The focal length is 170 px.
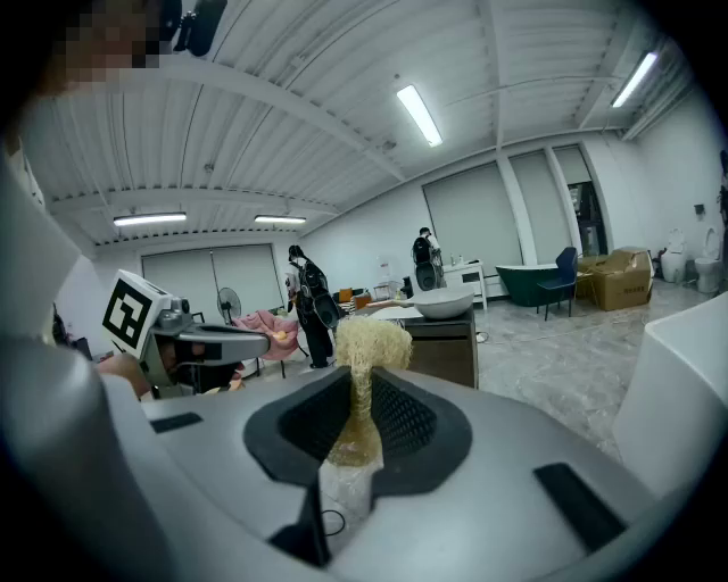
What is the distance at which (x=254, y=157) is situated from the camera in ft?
5.942

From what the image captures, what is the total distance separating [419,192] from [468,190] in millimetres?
1011

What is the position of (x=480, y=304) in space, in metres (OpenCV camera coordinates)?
(2.139, 0.360, 2.777)

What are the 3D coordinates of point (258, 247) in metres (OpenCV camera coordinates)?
(-3.002, -1.069, 4.435)

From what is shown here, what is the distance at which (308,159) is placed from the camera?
2248mm

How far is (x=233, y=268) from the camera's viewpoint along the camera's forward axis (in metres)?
3.857

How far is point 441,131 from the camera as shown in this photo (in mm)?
2007

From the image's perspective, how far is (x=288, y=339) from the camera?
214.3cm

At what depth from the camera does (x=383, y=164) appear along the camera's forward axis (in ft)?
8.267

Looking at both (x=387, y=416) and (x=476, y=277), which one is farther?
(x=476, y=277)

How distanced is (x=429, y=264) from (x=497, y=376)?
178.4cm

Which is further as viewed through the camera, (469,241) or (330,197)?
(330,197)

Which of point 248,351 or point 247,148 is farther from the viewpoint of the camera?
point 247,148

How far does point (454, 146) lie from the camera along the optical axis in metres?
2.372

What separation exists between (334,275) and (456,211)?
11.268 feet

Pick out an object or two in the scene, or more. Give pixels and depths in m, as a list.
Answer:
- pan (444, 304): 0.644 m
- scrubber (366, 342): 0.116 m

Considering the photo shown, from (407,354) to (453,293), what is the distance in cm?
84.9

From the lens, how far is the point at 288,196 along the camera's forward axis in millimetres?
3185
